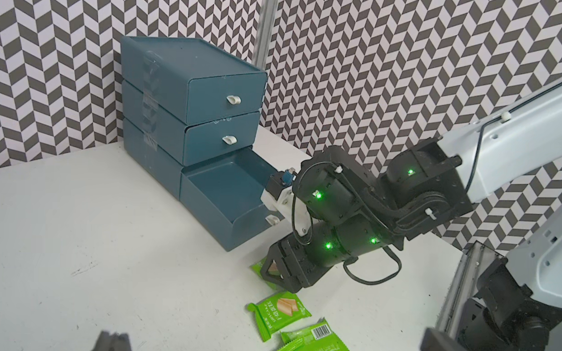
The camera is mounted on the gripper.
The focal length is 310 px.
Need to know how much deeper the spot at pixel column 182, row 144 is than the spot at pixel column 340, row 343. No need to be exact. -> approximately 3 inches
Need to know how much deeper the spot at pixel column 253, row 8 is than the spot at pixel column 47, row 261. No need to be exact. -> approximately 18 inches
Need to know how much deeper the spot at pixel column 69, row 71 is than the spot at pixel column 527, row 300. No need to be exact. -> approximately 6 inches
